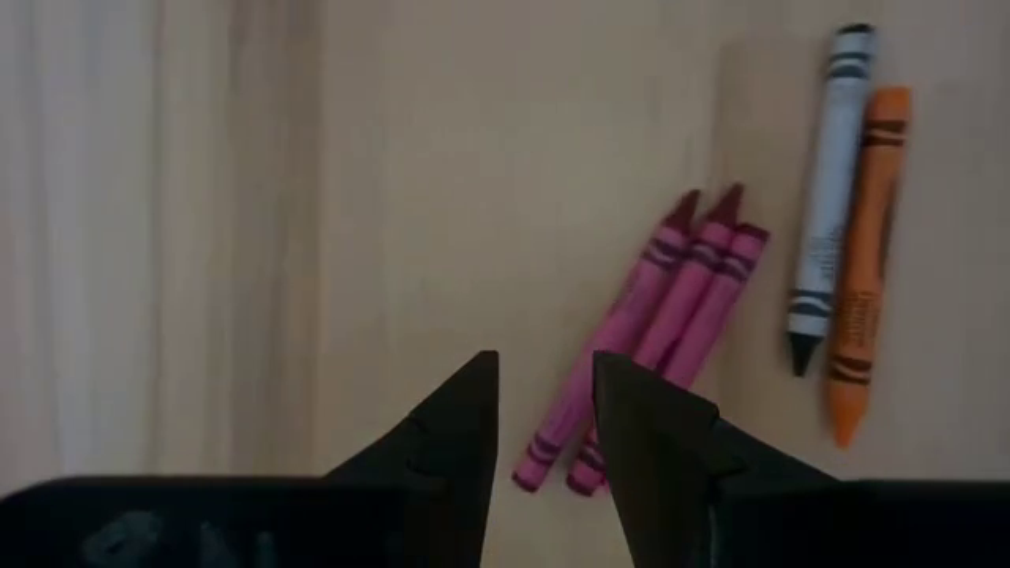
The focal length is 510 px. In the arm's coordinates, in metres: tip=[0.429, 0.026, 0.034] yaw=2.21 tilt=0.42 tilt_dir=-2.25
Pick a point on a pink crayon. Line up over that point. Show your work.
Pink crayon: pixel (714, 237)
Where the gripper would land: (559, 364)
Error right in the image ≈ 0.040 m
Error up in the image ≈ 0.034 m
Image right, in the arm's axes = (cos(yaw), sin(yaw)) = (cos(2.21), sin(2.21)) = (-0.597, 0.803)
Image up, in the arm's axes = (-sin(yaw), cos(yaw)) = (-0.803, -0.597)
Move = error right * image right + error up * image up = 0.040 * (-0.597, 0.803) + 0.034 * (-0.803, -0.597) = (-0.051, 0.012) m
Goal = tip + move = (0.429, 0.026) + (-0.051, 0.012) = (0.378, 0.038) m
Distance to move = sqrt((-0.051)^2 + 0.012^2) = 0.052 m
Already lined up (within 0.02 m)? 0.052 >= 0.02, so no
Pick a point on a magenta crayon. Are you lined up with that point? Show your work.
Magenta crayon: pixel (657, 265)
Where the gripper would land: (559, 364)
Error right in the image ≈ 0.026 m
Error up in the image ≈ 0.027 m
Image right, in the arm's axes = (cos(yaw), sin(yaw)) = (cos(2.21), sin(2.21)) = (-0.597, 0.803)
Image up, in the arm's axes = (-sin(yaw), cos(yaw)) = (-0.803, -0.597)
Move = error right * image right + error up * image up = 0.026 * (-0.597, 0.803) + 0.027 * (-0.803, -0.597) = (-0.037, 0.005) m
Goal = tip + move = (0.429, 0.026) + (-0.037, 0.005) = (0.392, 0.031) m
Distance to move = sqrt((-0.037)^2 + 0.005^2) = 0.037 m
Lined up (within 0.02 m)? 0.037 >= 0.02, so no
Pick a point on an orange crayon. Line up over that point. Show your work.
Orange crayon: pixel (889, 111)
Where the gripper would land: (559, 364)
Error right in the image ≈ 0.083 m
Error up in the image ≈ 0.064 m
Image right, in the arm's axes = (cos(yaw), sin(yaw)) = (cos(2.21), sin(2.21)) = (-0.597, 0.803)
Image up, in the arm's axes = (-sin(yaw), cos(yaw)) = (-0.803, -0.597)
Move = error right * image right + error up * image up = 0.083 * (-0.597, 0.803) + 0.064 * (-0.803, -0.597) = (-0.101, 0.028) m
Goal = tip + move = (0.429, 0.026) + (-0.101, 0.028) = (0.328, 0.054) m
Distance to move = sqrt((-0.101)^2 + 0.028^2) = 0.105 m
Already lined up (within 0.02 m)? 0.105 >= 0.02, so no
